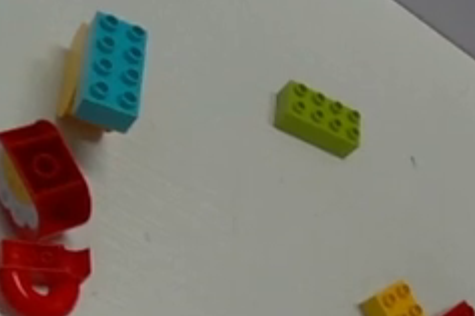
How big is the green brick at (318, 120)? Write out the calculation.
Real span ≈ 6.9 cm
Edge pixels: (278, 100), (360, 141)
Apparent span = √((360 − 278)² + (141 − 100)²) = 92 px
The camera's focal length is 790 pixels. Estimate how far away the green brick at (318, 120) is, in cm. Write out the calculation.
Distance = focal length × real span ÷ apparent span = 790 × 6.9 ÷ 92 = 59.2 cm
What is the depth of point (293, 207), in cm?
54.8
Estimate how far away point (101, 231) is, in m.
0.458
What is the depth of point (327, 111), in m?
0.576
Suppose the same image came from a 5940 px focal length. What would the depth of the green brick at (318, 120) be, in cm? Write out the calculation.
Distance = focal length × real span ÷ apparent span = 5940 × 6.9 ÷ 92 = 445.5 cm
